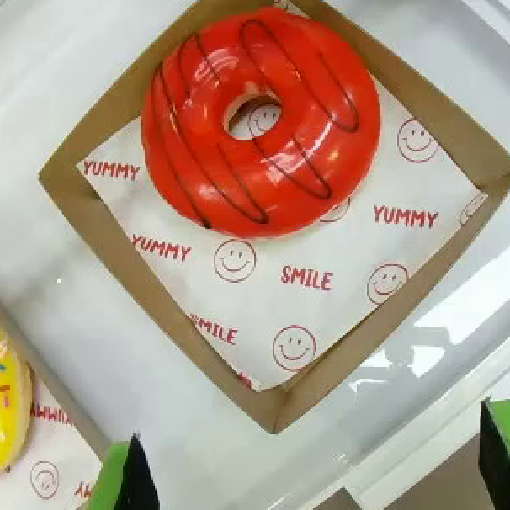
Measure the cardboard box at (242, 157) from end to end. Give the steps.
Physical size ≈ 14.7 cm
Edge pixels: (136, 59), (409, 312)
Size in pixels = √((409 - 136)² + (312 - 59)²) = 372 px
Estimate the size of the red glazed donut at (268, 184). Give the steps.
Physical size ≈ 8.9 cm
Edge pixels: (164, 195), (354, 53)
Size in pixels = √((354 - 164)² + (195 - 53)²) = 237 px
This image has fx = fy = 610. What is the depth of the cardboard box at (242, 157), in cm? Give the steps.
Distance = focal length · physical size / size in pixels = 610 · 14.7 / 372 = 24.1 cm
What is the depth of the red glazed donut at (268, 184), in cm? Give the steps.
Distance = focal length · physical size / size in pixels = 610 · 8.9 / 237 = 22.9 cm
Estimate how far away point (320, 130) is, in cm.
21.4
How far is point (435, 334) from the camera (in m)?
0.225
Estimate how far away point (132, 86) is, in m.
0.240
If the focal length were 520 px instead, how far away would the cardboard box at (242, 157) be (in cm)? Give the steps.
Distance = focal length · physical size / size in pixels = 520 · 14.7 / 372 = 20.5 cm
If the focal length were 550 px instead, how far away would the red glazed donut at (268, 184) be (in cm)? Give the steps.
Distance = focal length · physical size / size in pixels = 550 · 8.9 / 237 = 20.7 cm
